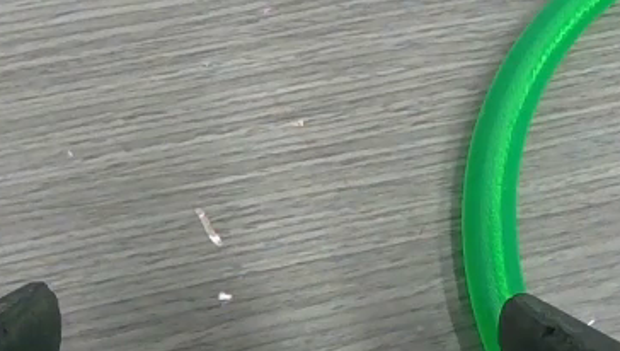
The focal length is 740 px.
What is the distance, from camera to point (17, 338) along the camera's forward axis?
12.2 centimetres

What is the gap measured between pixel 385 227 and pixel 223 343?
48 millimetres

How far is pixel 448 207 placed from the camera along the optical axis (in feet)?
0.60

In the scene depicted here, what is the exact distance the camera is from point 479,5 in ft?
0.68

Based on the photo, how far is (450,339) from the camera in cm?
17.2

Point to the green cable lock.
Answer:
(486, 164)

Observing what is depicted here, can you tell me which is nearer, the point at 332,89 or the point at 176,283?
the point at 176,283

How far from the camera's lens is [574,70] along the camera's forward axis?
0.660 ft

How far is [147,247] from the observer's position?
0.18 meters

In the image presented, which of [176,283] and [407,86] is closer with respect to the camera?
[176,283]

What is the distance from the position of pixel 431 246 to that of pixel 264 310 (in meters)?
0.04

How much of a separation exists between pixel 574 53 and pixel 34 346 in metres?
0.15

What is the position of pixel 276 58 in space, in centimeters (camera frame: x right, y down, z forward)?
(-0.9, -3.1, 19.8)

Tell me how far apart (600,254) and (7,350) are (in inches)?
5.41

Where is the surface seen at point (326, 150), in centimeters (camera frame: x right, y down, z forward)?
(0.4, -0.6, 18.9)

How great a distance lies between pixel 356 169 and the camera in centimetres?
18.7

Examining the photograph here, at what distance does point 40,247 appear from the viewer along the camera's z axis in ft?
0.57

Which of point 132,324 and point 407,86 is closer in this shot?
point 132,324
